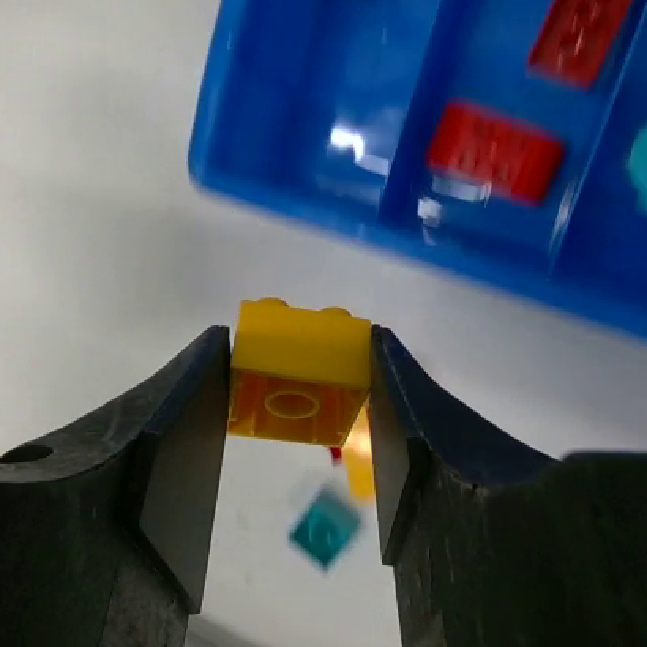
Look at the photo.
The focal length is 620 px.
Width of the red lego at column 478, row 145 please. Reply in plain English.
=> About 32 mm, judging by the image.
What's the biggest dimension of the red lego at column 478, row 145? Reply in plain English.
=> About 59 mm.
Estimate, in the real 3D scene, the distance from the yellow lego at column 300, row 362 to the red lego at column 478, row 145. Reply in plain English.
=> About 188 mm.
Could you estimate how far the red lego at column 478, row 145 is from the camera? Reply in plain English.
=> 290 mm, roughly.
